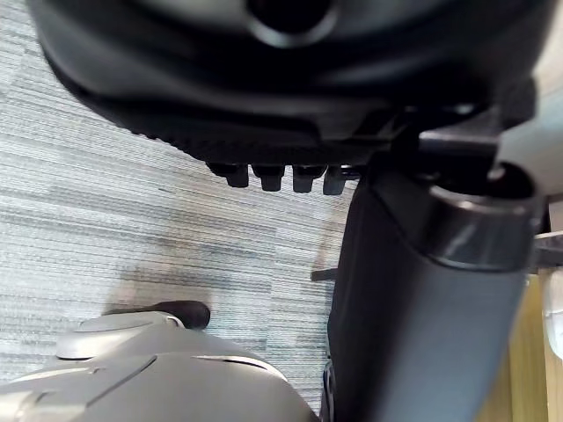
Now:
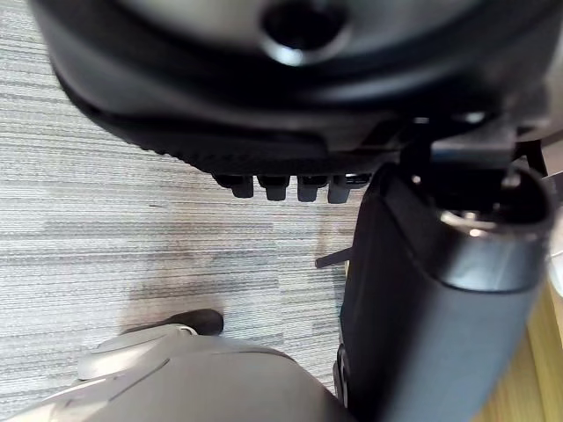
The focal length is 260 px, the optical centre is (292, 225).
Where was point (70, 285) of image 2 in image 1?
[64, 253]
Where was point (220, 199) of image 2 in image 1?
[229, 195]
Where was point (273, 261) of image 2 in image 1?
[269, 266]
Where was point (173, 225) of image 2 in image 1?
[178, 212]
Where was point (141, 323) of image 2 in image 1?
[127, 305]
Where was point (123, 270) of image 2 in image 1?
[119, 248]
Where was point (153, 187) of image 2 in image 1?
[165, 172]
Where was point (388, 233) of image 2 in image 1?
on the gripper
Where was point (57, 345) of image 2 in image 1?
[38, 312]
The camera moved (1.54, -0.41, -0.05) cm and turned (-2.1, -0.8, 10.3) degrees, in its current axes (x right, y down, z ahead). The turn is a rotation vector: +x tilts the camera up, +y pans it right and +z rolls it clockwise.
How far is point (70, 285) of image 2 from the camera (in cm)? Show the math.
Match in image 1: (64, 253)
Lens distortion: small
Without the rotation = (64, 253) rotated by (2.1, 0.8, -10.3) degrees = (79, 282)
Disparity in x = 79 − 70 = 9 px, too small to triangulate
Estimated depth ≈ 45.0 cm
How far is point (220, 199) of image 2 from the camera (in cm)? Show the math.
Match in image 1: (229, 195)
Lens distortion: small
Without the rotation = (229, 195) rotated by (2.1, 0.8, -10.3) degrees = (227, 197)
Disparity in x = 227 − 220 = 7 px, too small to triangulate
Estimated depth ≈ 55.4 cm
